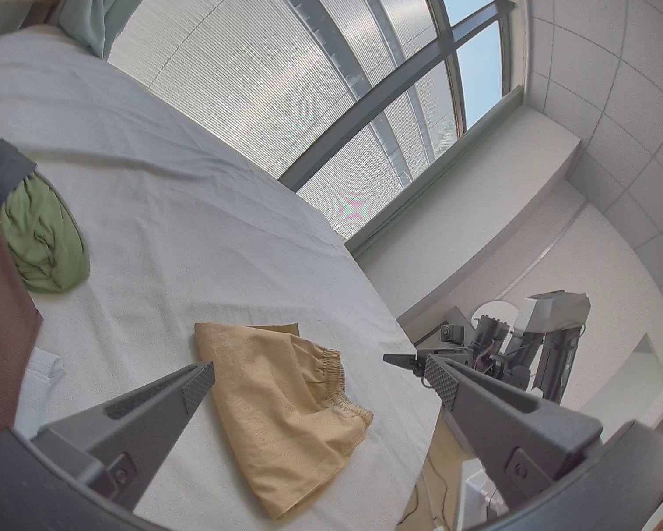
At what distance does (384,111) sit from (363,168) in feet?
1.50

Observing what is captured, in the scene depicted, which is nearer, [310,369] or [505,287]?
[310,369]

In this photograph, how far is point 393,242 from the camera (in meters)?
2.17

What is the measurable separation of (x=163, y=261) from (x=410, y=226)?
6.954 ft

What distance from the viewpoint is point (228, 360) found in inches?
9.69

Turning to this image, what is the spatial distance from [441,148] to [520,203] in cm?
92.6

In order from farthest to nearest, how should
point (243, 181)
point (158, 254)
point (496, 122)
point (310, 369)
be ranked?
point (496, 122) → point (243, 181) → point (310, 369) → point (158, 254)

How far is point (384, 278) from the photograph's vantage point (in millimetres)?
2166

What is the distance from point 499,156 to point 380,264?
1.63 metres

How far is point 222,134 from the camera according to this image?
1.01 metres

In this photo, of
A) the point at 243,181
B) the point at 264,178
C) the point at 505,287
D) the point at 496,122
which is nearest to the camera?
the point at 243,181

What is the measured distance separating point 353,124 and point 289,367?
1.47 m

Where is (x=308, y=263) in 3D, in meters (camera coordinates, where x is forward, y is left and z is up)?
(0.771, 0.079, 0.007)

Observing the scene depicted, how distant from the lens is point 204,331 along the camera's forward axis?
0.25 m

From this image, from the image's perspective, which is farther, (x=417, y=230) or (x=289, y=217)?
(x=417, y=230)

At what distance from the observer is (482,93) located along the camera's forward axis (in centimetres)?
165.0

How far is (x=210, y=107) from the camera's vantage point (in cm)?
86.2

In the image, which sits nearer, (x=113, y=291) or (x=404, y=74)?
(x=113, y=291)

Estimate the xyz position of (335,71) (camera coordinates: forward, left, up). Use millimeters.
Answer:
(1041, -38, 1112)

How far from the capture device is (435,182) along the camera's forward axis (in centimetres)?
202.1

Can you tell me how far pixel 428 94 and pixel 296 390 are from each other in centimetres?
206.1

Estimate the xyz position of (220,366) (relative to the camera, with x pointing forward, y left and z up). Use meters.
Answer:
(0.237, 0.128, -0.121)

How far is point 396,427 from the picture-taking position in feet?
1.61
